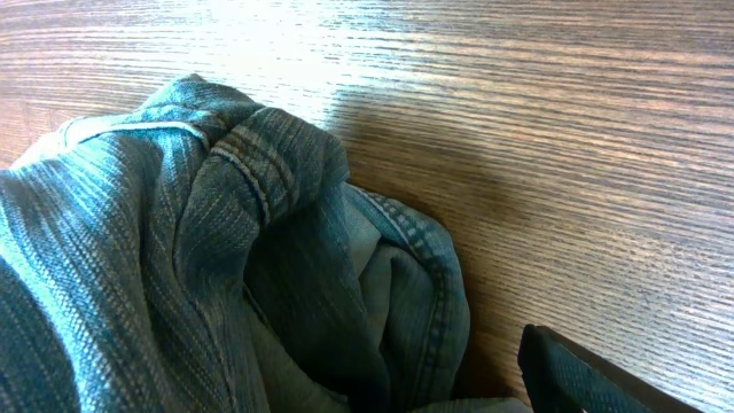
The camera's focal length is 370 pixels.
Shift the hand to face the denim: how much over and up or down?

Left by 2.8 cm; up by 2.4 cm

